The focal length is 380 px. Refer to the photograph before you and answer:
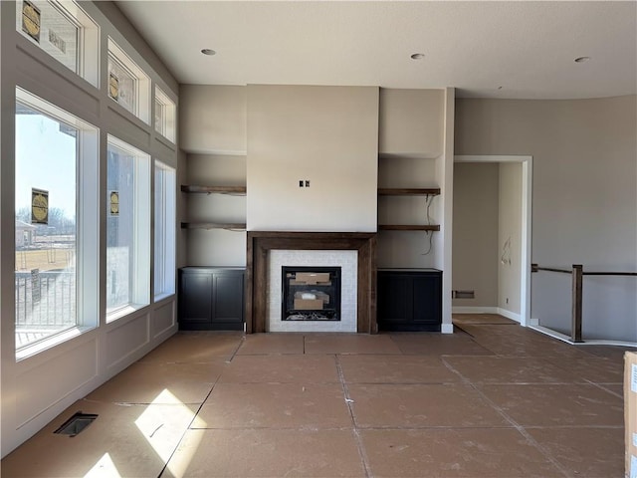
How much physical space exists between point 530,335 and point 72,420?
5.62 metres

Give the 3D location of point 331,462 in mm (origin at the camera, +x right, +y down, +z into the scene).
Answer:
(82, 1368, 2312)

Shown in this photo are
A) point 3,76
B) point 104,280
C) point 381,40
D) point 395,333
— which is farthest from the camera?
point 395,333

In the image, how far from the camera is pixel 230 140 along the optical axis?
5.64 meters

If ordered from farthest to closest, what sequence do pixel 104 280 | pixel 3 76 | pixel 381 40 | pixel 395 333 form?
1. pixel 395 333
2. pixel 381 40
3. pixel 104 280
4. pixel 3 76

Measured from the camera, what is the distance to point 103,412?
2.93 meters

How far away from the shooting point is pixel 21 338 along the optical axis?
2.62 m

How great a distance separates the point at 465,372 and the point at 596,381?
48.2 inches

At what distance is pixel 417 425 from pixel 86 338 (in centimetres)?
277

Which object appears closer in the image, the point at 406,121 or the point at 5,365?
the point at 5,365

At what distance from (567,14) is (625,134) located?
330 cm

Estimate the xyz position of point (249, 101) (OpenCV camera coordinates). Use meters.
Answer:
(-1.01, -2.02, 5.54)

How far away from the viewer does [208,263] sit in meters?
5.98

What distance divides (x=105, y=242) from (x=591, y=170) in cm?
693

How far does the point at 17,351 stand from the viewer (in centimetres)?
255

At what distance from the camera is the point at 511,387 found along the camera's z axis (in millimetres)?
3518

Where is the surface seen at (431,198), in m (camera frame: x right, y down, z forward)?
(1.83, -0.65, 6.13)

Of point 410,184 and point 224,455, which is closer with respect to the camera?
point 224,455

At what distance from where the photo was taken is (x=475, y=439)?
260cm

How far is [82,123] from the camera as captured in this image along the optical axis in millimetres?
3178

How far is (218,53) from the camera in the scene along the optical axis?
4.56 metres

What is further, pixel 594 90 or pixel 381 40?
pixel 594 90

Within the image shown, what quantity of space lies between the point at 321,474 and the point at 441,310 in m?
3.94
